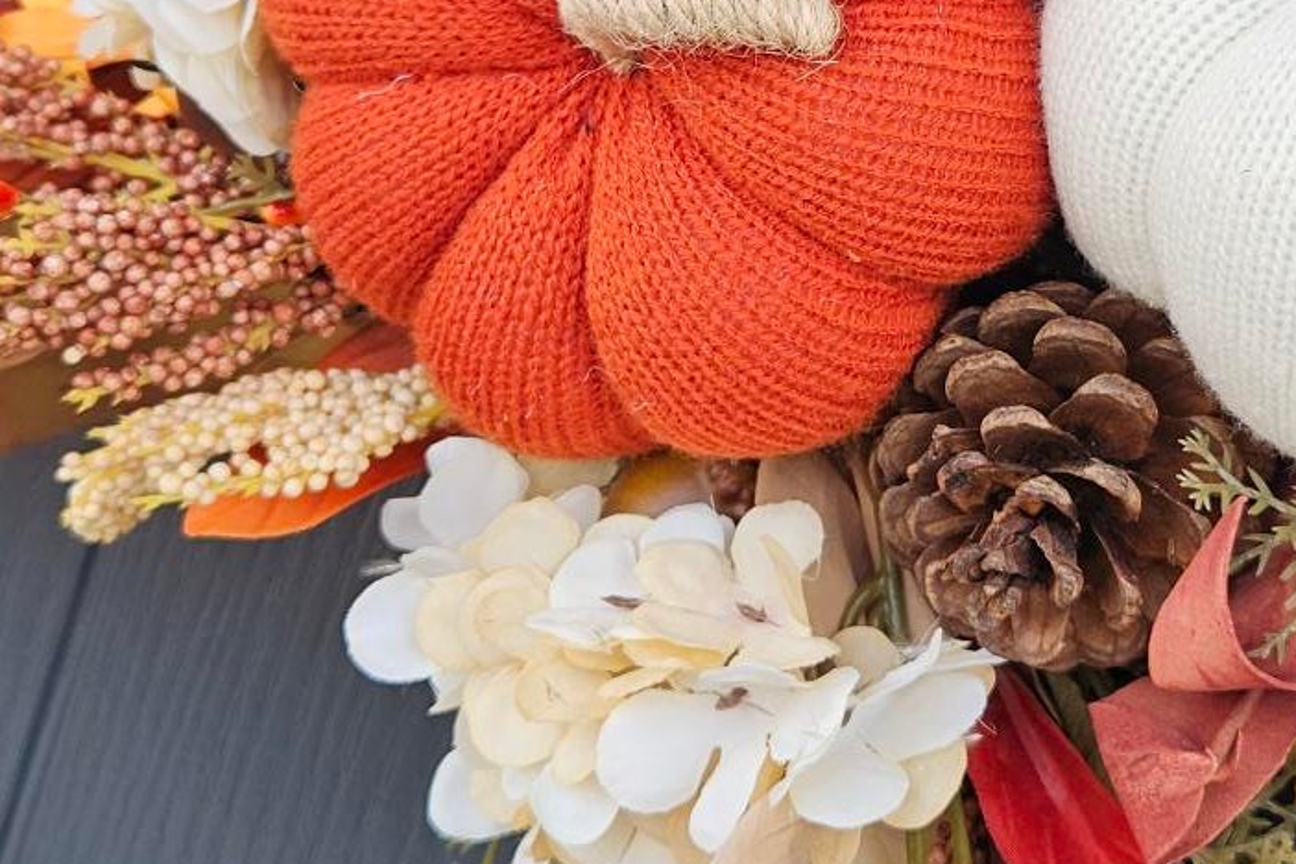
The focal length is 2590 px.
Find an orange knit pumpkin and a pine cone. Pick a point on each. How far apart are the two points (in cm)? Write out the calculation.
Orange knit pumpkin: at (665, 150), depth ≈ 38.0 cm
Pine cone: at (1045, 471), depth ≈ 39.0 cm
Difference across the image ≈ 7.4 cm
Depth difference = 39.0 − 38.0 = 1.0 cm
Total distance = √(difference across the image² + depth difference²) = √(7.4² + 1.0²) = 7.5 cm
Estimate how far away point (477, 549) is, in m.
0.414
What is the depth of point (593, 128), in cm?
38.8
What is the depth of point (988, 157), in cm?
38.2
